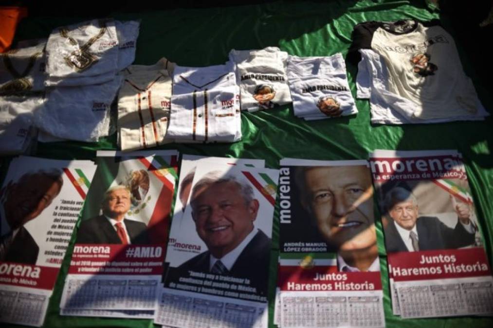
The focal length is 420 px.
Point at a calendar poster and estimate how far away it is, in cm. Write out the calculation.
Location: (328, 246)
Endpoints: (321, 161), (332, 325)
Span in pixels = sqrt((332 - 321)**2 + (325 - 161)**2) = 164 px
True span ~ 42.0 cm
Depth = focal length * true span / span in pixels = 420 * 42.0 / 164 = 107.6 cm
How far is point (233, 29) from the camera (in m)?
1.45
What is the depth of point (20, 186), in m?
1.18
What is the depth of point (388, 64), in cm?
128.6
